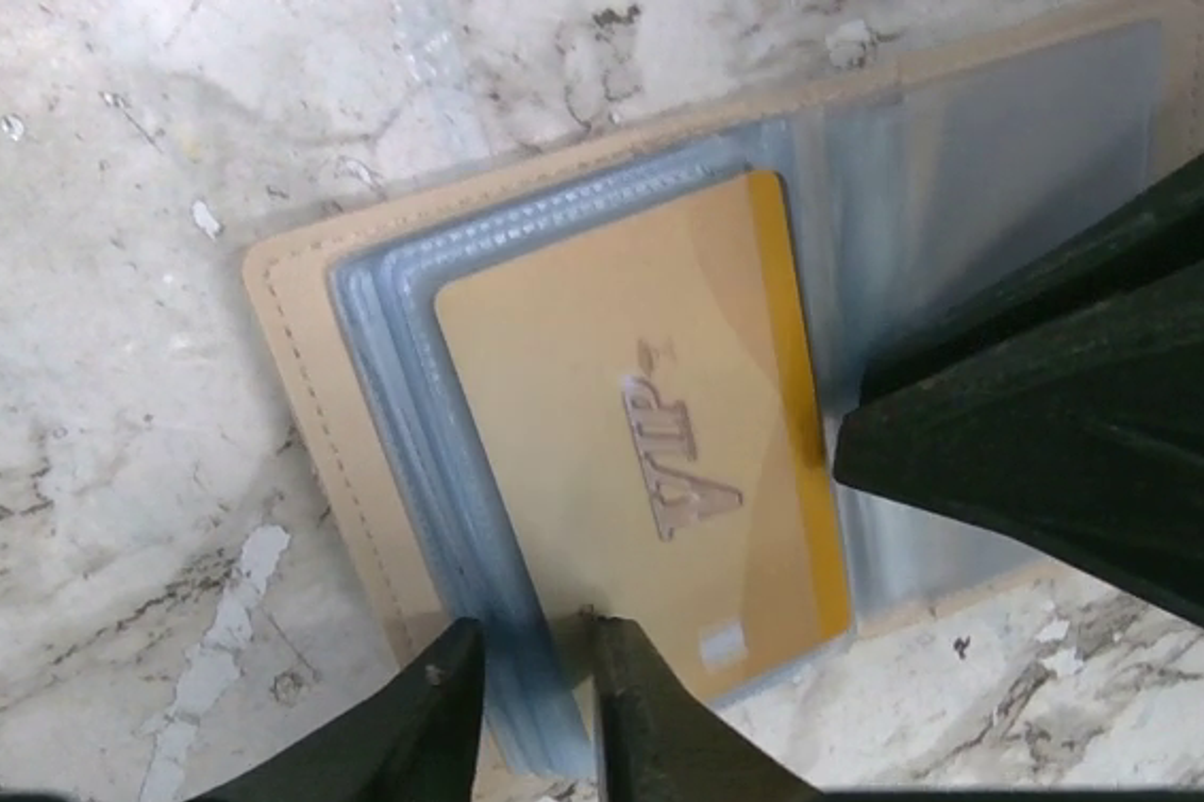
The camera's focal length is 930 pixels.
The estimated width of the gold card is 5cm.
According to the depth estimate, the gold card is 14cm from the camera.
